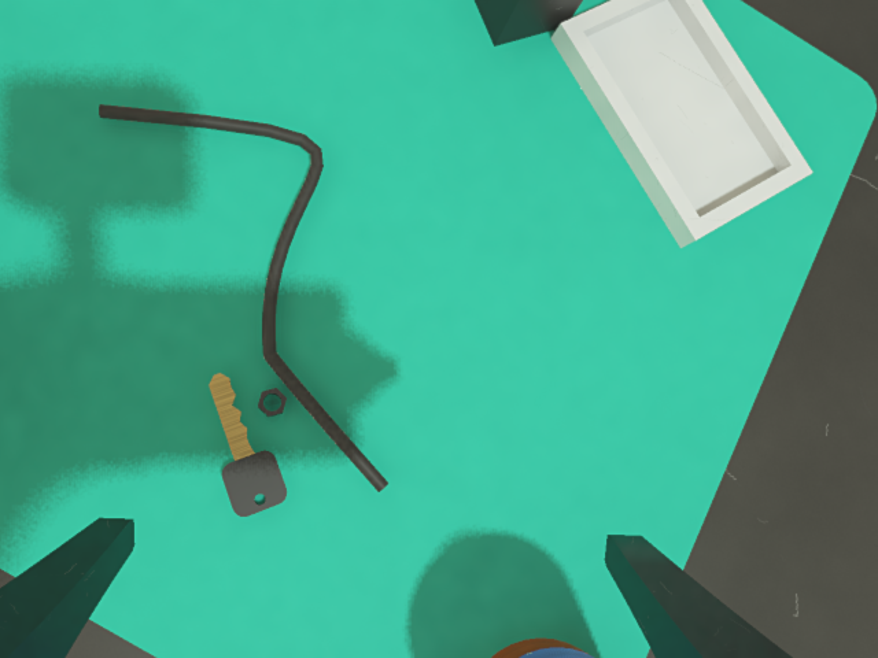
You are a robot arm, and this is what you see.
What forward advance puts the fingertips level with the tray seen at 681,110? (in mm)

201

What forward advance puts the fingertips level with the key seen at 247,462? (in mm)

115

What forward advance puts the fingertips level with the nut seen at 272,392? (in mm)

124

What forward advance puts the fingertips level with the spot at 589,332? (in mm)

158

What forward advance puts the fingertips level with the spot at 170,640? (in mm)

92

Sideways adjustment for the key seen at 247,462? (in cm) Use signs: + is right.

-4.7

